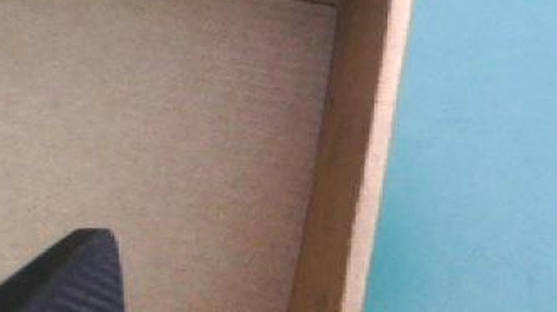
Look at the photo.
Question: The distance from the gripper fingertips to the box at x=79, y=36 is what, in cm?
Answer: 16.2 centimeters in a straight line.

